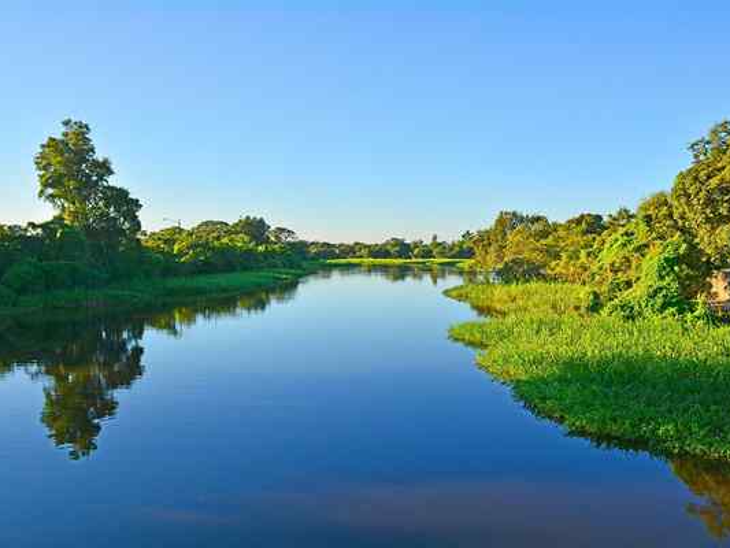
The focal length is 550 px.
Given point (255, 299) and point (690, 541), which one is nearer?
point (690, 541)

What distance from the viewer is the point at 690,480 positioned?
40.1 ft

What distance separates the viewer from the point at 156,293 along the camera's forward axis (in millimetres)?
56312

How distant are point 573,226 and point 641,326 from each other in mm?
36038

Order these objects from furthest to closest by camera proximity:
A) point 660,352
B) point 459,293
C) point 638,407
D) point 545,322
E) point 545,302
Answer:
1. point 459,293
2. point 545,302
3. point 545,322
4. point 660,352
5. point 638,407

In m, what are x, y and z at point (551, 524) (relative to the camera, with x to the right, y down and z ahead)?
(3.59, 4.81, 10.66)

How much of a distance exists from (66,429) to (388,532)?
11.2 meters

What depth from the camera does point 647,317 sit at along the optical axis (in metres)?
25.4

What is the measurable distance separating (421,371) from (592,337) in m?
7.01

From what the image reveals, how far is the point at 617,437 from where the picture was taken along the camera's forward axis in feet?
47.7

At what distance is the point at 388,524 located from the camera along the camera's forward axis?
10710 millimetres

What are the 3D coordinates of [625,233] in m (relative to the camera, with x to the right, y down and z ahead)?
(15.71, -2.44, 33.41)

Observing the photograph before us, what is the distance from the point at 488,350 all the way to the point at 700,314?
8.86 m

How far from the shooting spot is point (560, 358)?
1988cm

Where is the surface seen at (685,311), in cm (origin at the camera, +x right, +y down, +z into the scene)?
(1420, 167, 2453)

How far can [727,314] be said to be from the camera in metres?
24.8

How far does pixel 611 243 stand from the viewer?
33.3m

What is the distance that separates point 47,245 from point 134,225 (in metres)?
10.9

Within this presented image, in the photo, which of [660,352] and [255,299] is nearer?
[660,352]

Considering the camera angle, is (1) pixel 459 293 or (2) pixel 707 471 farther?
(1) pixel 459 293

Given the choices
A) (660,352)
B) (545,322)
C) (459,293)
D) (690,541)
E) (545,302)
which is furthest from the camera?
(459,293)

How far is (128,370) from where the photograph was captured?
2470 cm

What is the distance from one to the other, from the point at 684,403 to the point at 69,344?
29198mm
